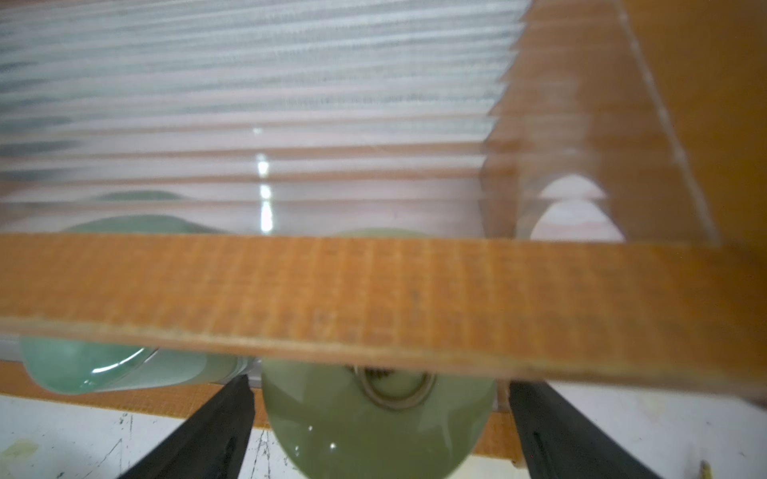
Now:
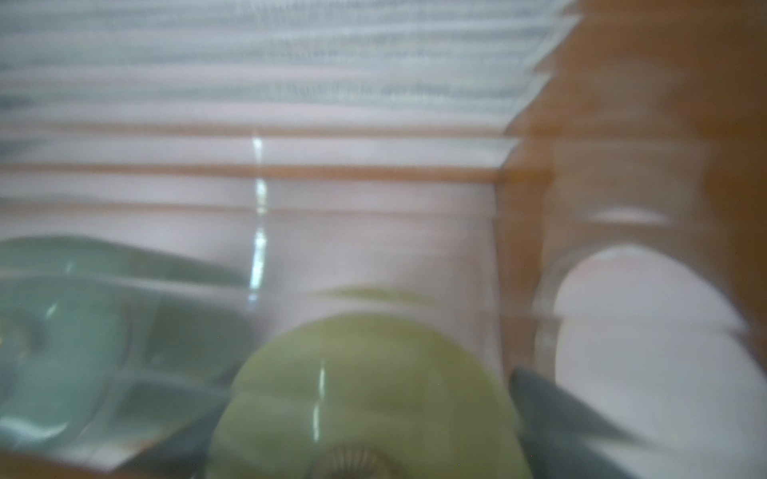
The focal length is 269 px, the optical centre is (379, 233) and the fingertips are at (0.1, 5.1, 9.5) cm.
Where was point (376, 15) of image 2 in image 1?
[376, 53]
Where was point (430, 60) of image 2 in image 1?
[421, 78]
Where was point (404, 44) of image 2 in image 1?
[399, 69]
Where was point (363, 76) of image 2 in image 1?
[365, 90]
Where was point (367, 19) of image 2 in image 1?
[368, 55]
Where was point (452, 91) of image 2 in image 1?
[441, 101]
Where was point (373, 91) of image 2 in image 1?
[374, 100]
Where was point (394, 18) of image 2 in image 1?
[390, 54]
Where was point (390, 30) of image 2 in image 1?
[388, 62]
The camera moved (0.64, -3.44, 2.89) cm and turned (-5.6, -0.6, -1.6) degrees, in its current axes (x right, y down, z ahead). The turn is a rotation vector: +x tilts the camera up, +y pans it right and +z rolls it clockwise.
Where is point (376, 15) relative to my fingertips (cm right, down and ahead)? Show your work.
Match in image 1: (376, 53)
Lens distortion: small, but non-square pixels can throw off triangulation
Depth by eye: about 20.4 cm
Right of the camera: about -0.2 cm
Down from the camera: about -15.5 cm
Offset = (right, down, depth) - fingertips = (-0.2, -15.5, 20.4) - (0.1, 5.1, 9.5) = (-0.3, -20.6, 10.9) cm
Between the fingers? no
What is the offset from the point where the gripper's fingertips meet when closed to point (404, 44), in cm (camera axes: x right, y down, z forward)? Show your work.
Match in image 1: (399, 69)
Lens distortion: small, but non-square pixels can throw off triangulation
Depth by eye: about 21.8 cm
Right of the camera: about 2.1 cm
Down from the camera: about -14.4 cm
Offset = (right, down, depth) - fingertips = (2.1, -14.4, 21.8) - (0.1, 5.1, 9.5) = (2.0, -19.5, 12.3) cm
Between the fingers? no
